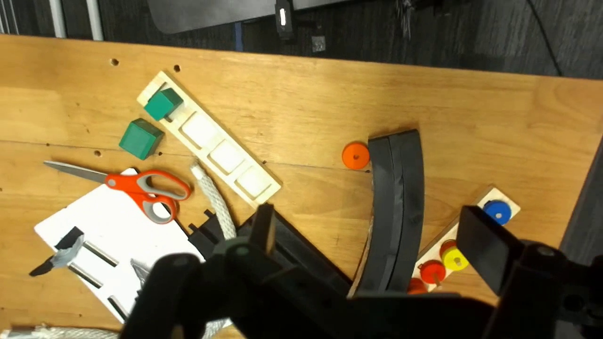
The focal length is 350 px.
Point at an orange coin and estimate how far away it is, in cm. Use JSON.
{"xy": [355, 155], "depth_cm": 47.2}
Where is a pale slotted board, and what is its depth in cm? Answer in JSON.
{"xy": [226, 157], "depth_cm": 48.3}
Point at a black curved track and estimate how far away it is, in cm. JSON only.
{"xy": [395, 188], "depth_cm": 45.5}
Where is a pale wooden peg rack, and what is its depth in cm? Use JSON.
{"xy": [494, 193], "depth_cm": 48.3}
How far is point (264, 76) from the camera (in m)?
0.443
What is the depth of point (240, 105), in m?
0.458
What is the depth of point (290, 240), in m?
0.514
